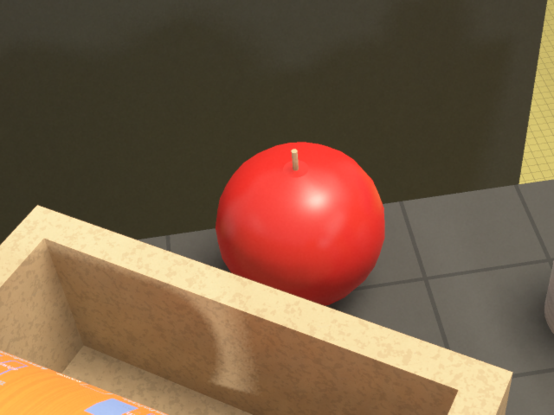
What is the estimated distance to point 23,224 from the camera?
1.246 feet

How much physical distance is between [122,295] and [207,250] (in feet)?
0.31

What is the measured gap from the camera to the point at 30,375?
0.924 ft

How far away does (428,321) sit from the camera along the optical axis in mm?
424

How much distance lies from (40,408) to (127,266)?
10.2 cm

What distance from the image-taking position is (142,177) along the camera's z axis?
85.3cm

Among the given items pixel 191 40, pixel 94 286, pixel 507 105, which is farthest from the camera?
pixel 507 105

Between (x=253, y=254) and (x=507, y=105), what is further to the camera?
(x=507, y=105)

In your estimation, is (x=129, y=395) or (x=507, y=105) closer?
(x=129, y=395)

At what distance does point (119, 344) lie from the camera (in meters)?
0.41

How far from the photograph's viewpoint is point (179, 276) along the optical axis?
1.163 ft

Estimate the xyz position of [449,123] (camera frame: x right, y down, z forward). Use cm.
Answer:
(15.7, -7.7, 85.5)

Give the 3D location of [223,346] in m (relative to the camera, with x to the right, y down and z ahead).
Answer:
(-0.021, 0.054, 0.365)

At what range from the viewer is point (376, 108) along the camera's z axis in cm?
83.1

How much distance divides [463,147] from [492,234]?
1.420 ft

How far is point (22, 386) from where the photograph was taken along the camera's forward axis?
0.27 m

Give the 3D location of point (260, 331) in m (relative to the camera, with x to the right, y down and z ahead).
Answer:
(-0.006, 0.046, 0.344)

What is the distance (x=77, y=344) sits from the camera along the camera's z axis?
42.0cm

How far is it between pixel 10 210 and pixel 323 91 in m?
0.31

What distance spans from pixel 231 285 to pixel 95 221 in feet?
1.83

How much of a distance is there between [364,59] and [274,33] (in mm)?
83

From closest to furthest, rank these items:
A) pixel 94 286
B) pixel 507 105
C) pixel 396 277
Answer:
pixel 94 286, pixel 396 277, pixel 507 105
